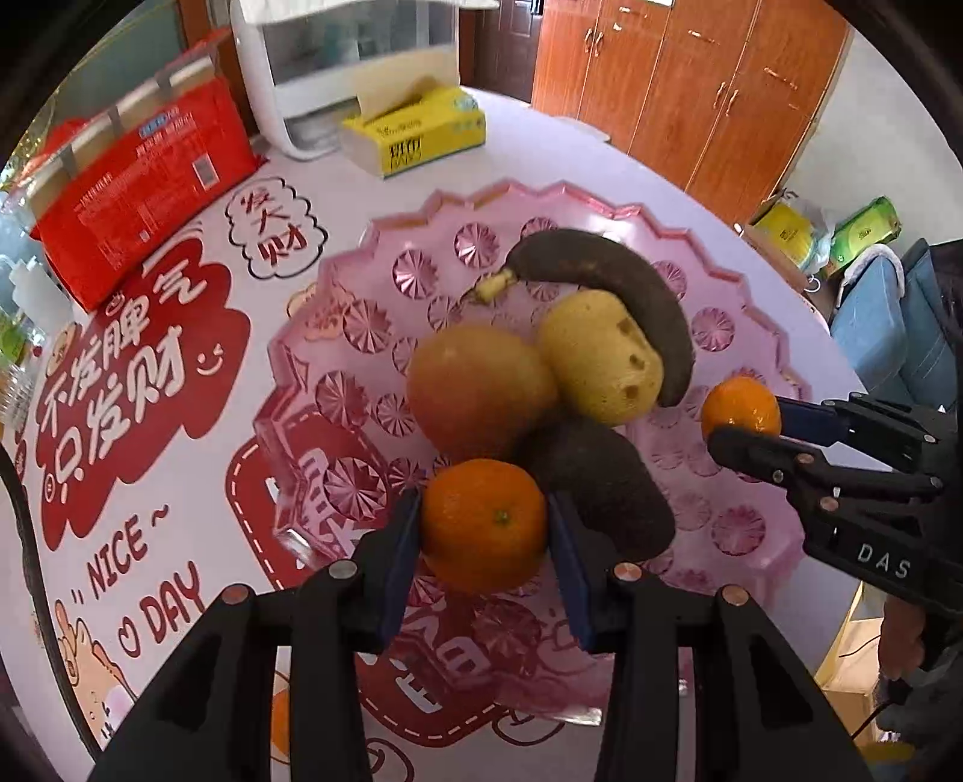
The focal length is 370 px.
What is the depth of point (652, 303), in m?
0.186
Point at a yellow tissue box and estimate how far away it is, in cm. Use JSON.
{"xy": [422, 133], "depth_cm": 28.7}
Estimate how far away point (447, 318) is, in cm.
21.0
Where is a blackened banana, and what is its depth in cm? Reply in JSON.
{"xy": [615, 276], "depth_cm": 19.0}
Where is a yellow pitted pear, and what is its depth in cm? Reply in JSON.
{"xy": [596, 362], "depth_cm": 16.0}
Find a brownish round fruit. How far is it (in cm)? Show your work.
Pixel: (475, 390)
Edges: (424, 337), (523, 435)
Size in the image = sqrt((523 - 424)**2 + (435 - 337)**2) = 139 px
Real size ~ 5.8 cm
Distance from the camera = focal length * real size / size in the image = 370 * 5.8 / 139 = 15.4 cm
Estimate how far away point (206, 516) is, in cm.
17.5
